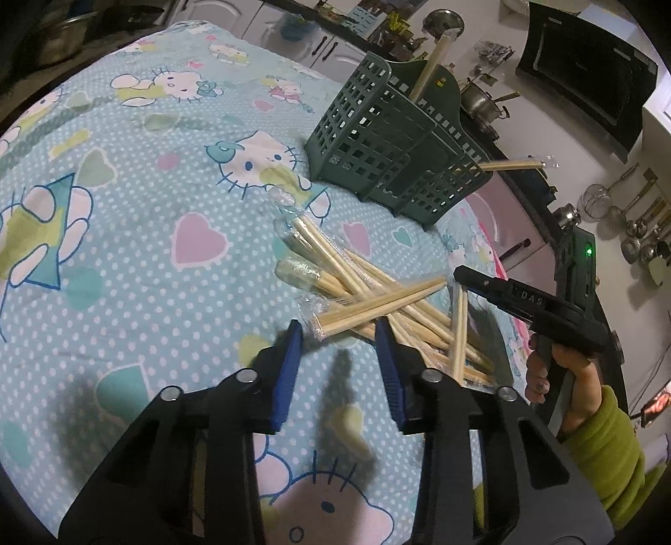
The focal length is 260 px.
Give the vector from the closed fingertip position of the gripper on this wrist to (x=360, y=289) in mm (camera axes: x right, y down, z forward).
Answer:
(15, -21, 25)

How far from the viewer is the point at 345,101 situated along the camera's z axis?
0.195 metres

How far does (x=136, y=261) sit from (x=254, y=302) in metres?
0.064

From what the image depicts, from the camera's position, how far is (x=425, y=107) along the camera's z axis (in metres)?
0.238

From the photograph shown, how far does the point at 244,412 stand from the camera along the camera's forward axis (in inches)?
2.43

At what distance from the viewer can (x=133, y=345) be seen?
7.8cm

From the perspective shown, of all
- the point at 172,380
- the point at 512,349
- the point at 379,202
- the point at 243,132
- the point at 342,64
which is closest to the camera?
the point at 172,380

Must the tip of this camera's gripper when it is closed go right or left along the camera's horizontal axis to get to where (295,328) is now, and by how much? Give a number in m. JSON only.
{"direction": "left", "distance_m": 0.018}

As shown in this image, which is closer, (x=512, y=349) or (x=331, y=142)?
(x=331, y=142)

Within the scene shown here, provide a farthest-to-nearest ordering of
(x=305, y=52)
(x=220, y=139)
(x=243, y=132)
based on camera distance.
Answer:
(x=305, y=52), (x=243, y=132), (x=220, y=139)

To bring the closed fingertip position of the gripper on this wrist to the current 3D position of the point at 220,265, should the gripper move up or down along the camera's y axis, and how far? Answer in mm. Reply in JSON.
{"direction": "up", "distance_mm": 36}

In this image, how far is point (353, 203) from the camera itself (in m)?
0.236

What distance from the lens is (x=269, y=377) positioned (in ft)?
0.253

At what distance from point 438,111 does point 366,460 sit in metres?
0.329

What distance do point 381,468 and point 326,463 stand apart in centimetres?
3.7

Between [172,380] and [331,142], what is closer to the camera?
[172,380]

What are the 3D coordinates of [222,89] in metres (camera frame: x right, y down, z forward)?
(-0.129, -0.204, 0.224)

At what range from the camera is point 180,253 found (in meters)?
0.113

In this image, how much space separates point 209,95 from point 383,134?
7.27 inches

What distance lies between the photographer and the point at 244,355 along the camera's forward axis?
10.7cm

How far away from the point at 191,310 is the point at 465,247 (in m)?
0.383

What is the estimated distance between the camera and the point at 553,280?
45.4 centimetres

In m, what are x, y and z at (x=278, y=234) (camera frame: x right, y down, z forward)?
(-0.036, -0.021, 0.159)

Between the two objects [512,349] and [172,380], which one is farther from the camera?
[512,349]

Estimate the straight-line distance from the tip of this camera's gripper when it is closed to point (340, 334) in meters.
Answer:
0.016

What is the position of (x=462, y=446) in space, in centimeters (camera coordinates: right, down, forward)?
(3.1, 4.4, 4.6)

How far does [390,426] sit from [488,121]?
4.608 ft
